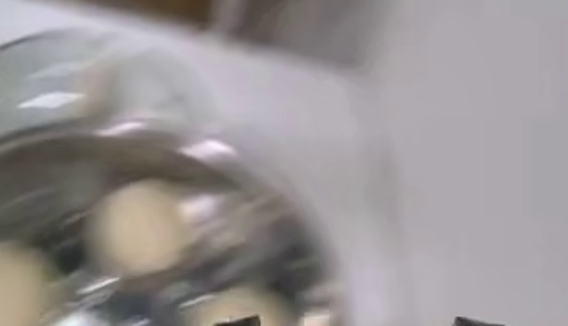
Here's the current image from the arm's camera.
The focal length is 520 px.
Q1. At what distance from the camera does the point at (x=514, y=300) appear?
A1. about 492 mm

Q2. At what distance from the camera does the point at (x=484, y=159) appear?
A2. about 591 mm

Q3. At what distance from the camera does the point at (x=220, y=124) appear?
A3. about 711 mm

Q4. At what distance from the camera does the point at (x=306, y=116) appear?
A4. about 770 mm

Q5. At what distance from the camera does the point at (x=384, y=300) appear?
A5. about 611 mm

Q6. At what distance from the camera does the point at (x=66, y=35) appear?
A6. about 740 mm

